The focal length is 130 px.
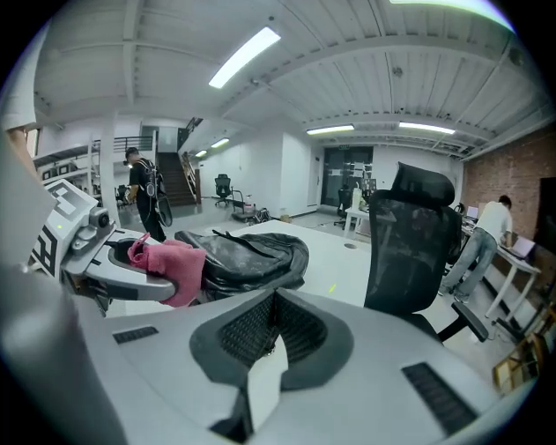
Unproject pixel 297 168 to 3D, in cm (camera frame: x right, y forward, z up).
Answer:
(56.6, 372.1, 157.0)

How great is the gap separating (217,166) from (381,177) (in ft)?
20.145

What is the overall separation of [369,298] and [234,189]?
475.5 cm

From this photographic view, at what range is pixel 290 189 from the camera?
3693 mm

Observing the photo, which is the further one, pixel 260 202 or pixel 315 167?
pixel 315 167

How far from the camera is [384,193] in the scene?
46.4 centimetres

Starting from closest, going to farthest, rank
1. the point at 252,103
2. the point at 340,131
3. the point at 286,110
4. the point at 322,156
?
the point at 252,103, the point at 286,110, the point at 340,131, the point at 322,156

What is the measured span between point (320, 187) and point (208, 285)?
5.304 metres

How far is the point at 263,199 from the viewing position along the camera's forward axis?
149.29 inches

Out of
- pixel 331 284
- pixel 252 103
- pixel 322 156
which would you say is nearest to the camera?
pixel 331 284

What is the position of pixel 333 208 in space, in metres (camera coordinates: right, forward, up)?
(2.172, 4.989, 0.554)

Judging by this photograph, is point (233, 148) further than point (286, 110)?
Yes

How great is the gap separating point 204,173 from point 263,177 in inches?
154.89

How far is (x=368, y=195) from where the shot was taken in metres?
1.446

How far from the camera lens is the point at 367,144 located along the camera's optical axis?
3.596 m

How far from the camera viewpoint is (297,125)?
330.0 centimetres

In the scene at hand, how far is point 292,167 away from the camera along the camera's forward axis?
140.79 inches

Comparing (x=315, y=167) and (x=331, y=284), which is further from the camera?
(x=315, y=167)

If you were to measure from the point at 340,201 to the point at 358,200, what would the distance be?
6.186 feet

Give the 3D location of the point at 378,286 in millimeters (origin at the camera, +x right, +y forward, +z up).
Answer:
(444, 473, -282)

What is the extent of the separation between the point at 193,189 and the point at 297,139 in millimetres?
4273

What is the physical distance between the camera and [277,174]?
337.0 centimetres

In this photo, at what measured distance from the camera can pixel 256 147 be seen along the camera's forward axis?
3.607 meters
